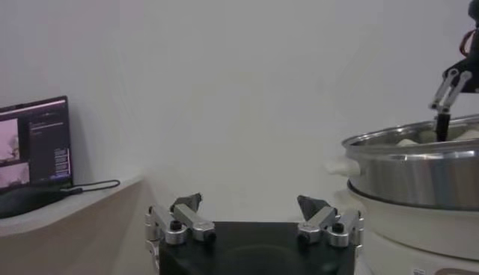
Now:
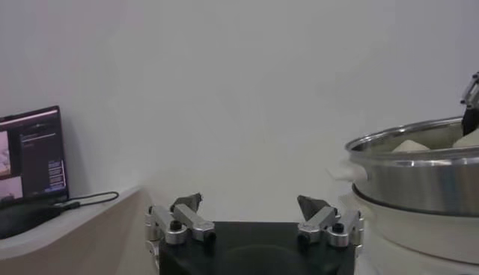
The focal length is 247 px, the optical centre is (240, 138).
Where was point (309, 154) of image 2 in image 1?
[310, 152]
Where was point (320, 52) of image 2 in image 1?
[324, 51]
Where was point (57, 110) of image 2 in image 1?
[65, 100]
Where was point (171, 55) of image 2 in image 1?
[177, 50]
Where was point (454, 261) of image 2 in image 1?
[444, 256]
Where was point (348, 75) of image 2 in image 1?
[352, 74]
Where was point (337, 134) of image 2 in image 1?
[338, 132]
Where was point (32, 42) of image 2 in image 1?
[44, 34]
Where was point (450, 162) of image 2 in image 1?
[442, 156]
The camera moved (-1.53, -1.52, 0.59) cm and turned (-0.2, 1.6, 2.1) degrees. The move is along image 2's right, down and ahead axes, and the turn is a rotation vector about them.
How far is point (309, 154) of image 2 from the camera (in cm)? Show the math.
In image 1: (310, 152)
Lens distortion: small
Without the rotation = (310, 152) rotated by (0.2, -1.6, -2.1) degrees = (303, 149)
Disparity in x = 303 - 309 = -6 px, too small to triangulate
Estimated depth ~ 65.6 cm
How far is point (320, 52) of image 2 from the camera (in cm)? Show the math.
In image 1: (324, 51)
Lens distortion: small
Without the rotation = (324, 51) rotated by (0.2, -1.6, -2.1) degrees = (313, 48)
Disparity in x = 313 - 320 = -7 px, too small to triangulate
Estimated depth ~ 64.9 cm
